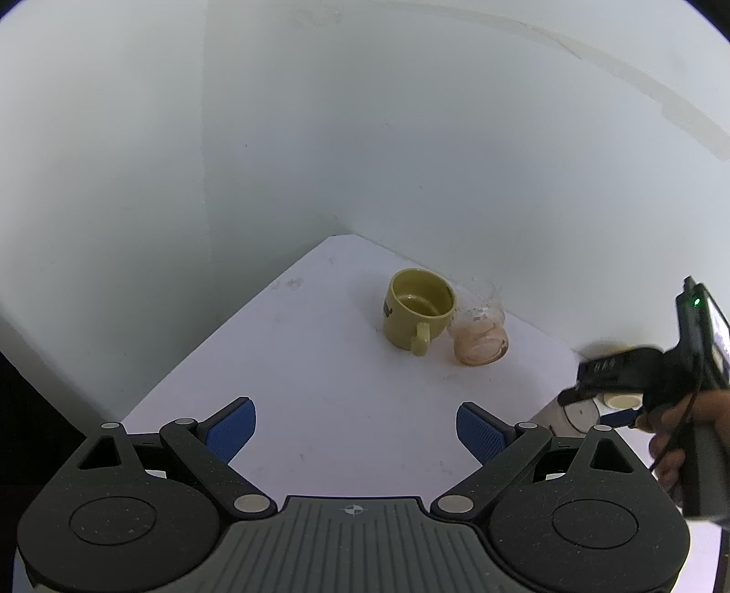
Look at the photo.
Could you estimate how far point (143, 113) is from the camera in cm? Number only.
44.2
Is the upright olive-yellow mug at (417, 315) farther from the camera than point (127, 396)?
No.
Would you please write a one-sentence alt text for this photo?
A wide-angle view past two blue-tipped black gripper fingers shows a few cups and similar objects on a white surface, with another black device at the right.
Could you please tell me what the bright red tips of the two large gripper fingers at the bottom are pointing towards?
The tips of those two fingers are actually dark blue rather than bright red, and they point up towards the white surface.
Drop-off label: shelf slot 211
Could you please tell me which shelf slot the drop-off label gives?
Shelf slot 211
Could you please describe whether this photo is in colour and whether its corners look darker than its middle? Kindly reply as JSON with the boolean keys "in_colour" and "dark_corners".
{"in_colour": true, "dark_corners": true}
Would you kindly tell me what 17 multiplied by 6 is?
It is 102
